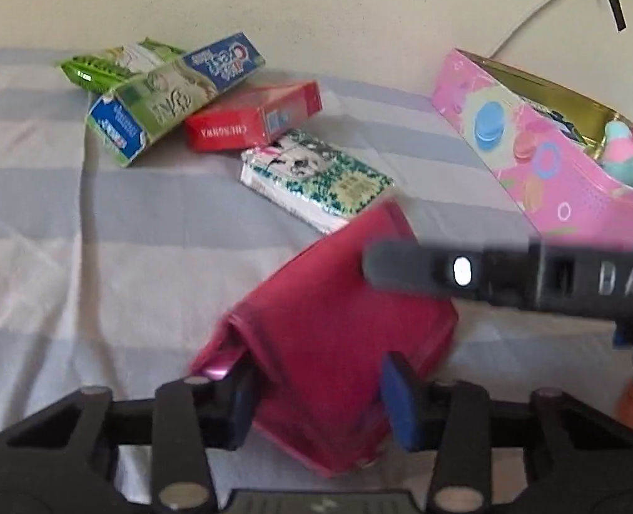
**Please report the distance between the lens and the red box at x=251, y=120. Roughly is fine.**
26 centimeters.

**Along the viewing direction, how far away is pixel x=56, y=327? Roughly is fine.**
16 centimeters.

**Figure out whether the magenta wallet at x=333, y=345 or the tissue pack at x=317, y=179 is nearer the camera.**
The magenta wallet.

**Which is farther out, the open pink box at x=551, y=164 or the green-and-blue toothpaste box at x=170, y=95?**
The open pink box.

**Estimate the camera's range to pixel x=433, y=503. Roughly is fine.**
6 centimeters.

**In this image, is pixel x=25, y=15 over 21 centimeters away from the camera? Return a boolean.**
True

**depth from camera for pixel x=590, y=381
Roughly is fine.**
22 centimeters.

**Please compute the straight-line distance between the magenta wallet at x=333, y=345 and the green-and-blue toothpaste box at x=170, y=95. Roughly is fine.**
21 centimeters.

